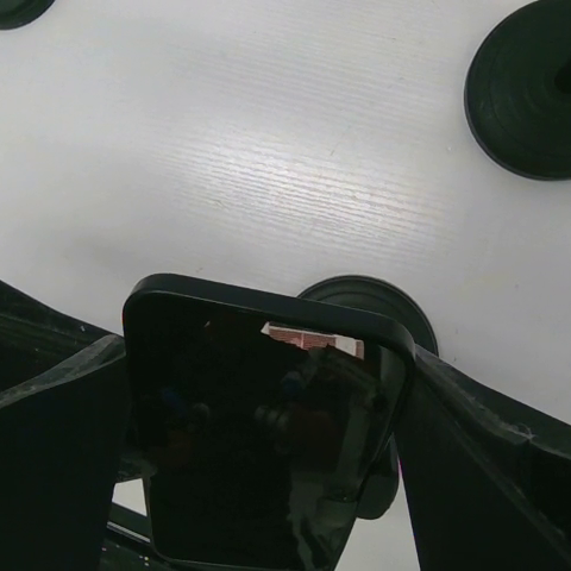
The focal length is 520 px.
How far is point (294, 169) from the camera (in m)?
0.360
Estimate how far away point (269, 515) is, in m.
0.153
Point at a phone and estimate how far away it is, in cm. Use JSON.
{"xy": [271, 374], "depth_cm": 12.6}
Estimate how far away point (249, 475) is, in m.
0.145
